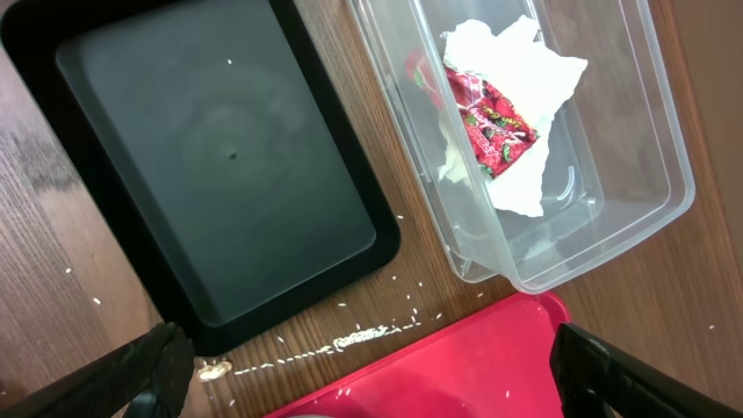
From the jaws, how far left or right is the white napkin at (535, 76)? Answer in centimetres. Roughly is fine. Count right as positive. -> +15
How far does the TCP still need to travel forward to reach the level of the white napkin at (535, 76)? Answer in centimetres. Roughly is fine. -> 29
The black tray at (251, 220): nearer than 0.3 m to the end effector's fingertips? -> yes
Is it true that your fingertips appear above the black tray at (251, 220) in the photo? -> no
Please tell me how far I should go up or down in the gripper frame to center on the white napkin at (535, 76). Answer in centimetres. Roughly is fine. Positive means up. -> +3
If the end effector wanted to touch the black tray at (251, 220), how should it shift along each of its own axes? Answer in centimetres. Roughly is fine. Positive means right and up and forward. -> (-10, -7, +21)
